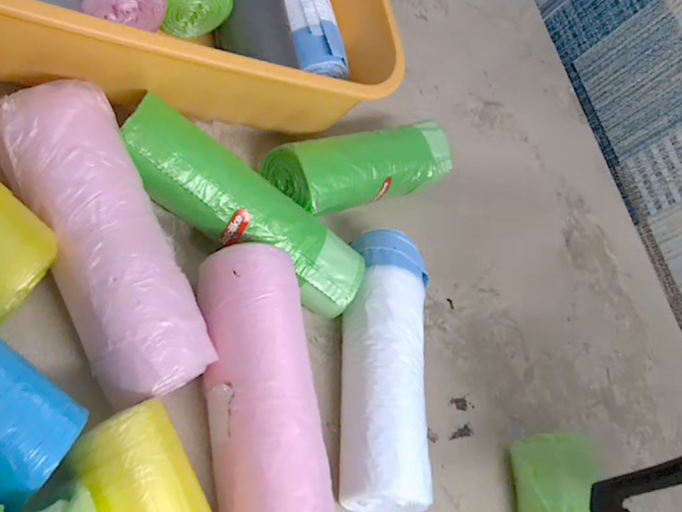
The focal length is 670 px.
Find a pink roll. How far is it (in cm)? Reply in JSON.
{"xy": [257, 382], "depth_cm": 29.4}
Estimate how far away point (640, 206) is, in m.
0.720
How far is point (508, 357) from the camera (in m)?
0.468
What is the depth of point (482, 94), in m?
0.593
